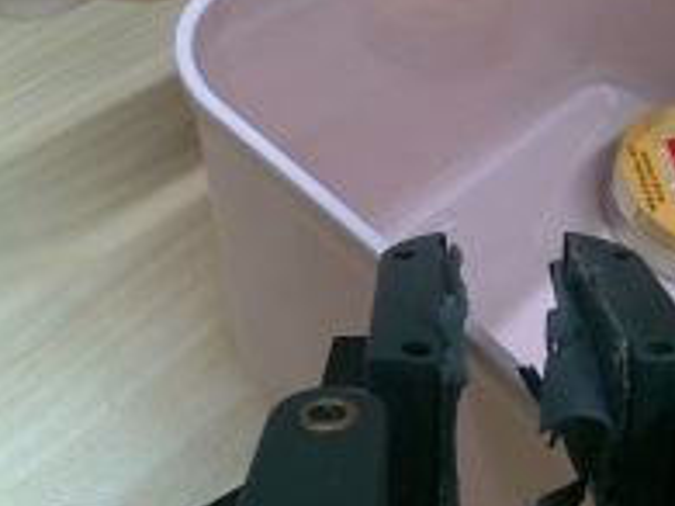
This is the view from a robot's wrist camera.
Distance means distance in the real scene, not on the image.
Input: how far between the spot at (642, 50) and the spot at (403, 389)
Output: Best guess: 10.1in.
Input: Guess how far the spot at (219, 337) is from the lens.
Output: I'd estimate 9.7in.
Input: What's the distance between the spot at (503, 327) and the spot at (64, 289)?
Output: It's about 5.6in.
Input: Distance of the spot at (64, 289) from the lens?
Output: Roughly 10.0in from the viewpoint.
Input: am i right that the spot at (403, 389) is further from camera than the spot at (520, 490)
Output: no
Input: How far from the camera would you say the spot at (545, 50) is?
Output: The depth is 10.3in.
